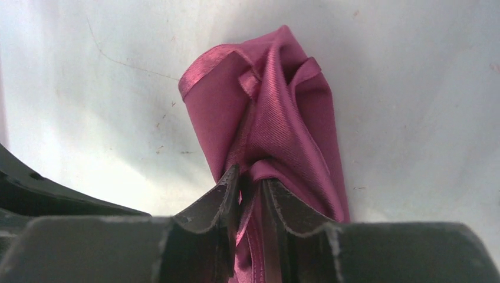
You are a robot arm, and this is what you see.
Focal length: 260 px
[request] Check the distance from my fingertips to the fabric at (254, 88). Round it.
[reply] approx. 2 inches
